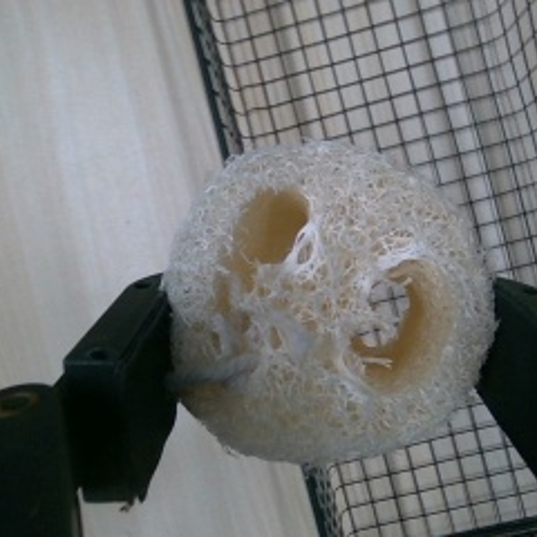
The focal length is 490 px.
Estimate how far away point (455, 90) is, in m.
0.253
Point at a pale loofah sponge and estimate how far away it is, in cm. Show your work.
Location: (318, 229)
Edges: (317, 141), (340, 456)
Apparent size = √((340 − 317)² + (456 − 141)²) = 316 px
True size ≈ 5.0 cm
Distance from the camera = focal length × true size / apparent size = 490 × 5.0 / 316 = 7.8 cm
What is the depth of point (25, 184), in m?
0.273
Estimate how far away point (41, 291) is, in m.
0.274
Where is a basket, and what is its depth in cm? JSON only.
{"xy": [464, 83], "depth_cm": 25.3}
